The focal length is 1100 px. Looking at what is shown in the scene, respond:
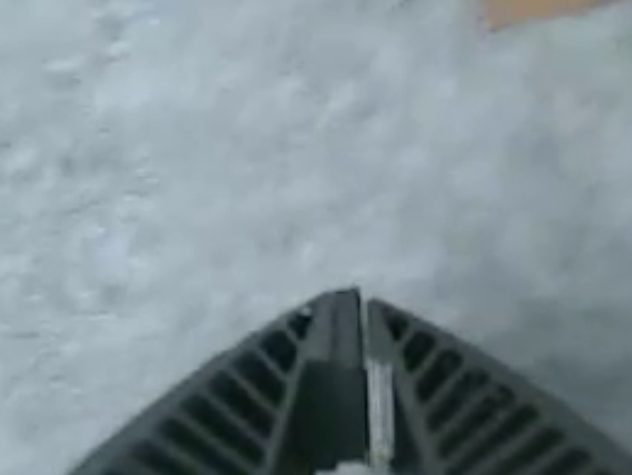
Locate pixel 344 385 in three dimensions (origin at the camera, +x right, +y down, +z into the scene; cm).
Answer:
(0.3, 1.5, 11.3)

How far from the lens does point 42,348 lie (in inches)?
8.93

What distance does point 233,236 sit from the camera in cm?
23.8

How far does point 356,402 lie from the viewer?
4.45 inches

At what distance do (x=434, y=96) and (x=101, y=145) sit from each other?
0.076 m

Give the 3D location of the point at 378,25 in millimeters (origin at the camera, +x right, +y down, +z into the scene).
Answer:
(15, -51, 265)

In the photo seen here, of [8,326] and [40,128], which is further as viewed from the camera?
[40,128]

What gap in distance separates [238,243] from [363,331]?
121 mm

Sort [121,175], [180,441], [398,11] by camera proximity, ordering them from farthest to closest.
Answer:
1. [398,11]
2. [121,175]
3. [180,441]

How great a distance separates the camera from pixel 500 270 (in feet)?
0.765

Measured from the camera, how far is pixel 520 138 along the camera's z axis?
249mm

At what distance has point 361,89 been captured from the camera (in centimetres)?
25.6

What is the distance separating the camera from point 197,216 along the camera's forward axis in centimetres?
24.0

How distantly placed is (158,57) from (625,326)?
123 millimetres

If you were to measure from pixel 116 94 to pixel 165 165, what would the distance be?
2.3cm

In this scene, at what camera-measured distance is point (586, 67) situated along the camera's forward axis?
25.8 cm

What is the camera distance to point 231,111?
0.253m

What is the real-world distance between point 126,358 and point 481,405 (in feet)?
0.437

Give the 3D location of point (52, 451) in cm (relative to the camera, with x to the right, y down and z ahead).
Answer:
(-4.8, 3.9, 21.7)

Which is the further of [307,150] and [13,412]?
[307,150]

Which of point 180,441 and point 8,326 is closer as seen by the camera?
point 180,441

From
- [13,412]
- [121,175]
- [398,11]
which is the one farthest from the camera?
[398,11]
